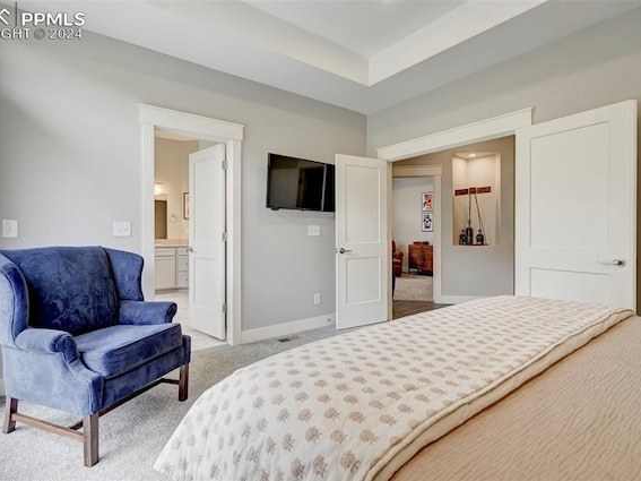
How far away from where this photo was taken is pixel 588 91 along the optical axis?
2.70m

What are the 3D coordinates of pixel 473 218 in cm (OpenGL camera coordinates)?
(262, 37, -595)

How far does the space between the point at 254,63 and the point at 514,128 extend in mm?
2416

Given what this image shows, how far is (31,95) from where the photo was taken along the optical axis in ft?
7.57

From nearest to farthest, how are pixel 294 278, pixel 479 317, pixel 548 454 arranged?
pixel 548 454
pixel 479 317
pixel 294 278

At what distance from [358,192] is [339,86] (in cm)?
119

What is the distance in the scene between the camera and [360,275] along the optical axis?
4069mm

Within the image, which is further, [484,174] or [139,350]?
[484,174]

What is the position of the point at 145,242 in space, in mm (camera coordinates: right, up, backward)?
(-1470, -19, -2756)

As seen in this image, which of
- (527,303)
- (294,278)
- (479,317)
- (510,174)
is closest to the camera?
(479,317)

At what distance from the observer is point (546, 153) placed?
9.27ft

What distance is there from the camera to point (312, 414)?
71 cm

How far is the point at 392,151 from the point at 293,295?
213cm

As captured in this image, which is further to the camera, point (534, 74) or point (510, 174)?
point (510, 174)

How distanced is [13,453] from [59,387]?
16.3 inches

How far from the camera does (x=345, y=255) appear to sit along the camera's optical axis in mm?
3947

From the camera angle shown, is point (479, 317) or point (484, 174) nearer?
point (479, 317)

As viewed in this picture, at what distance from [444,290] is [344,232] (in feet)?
8.36

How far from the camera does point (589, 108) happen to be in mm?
2696

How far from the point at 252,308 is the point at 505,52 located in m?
3.34

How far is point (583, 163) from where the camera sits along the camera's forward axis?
2617 mm

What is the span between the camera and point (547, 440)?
0.64 meters

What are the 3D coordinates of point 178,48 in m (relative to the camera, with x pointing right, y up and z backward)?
(-1.20, 1.61, -2.78)
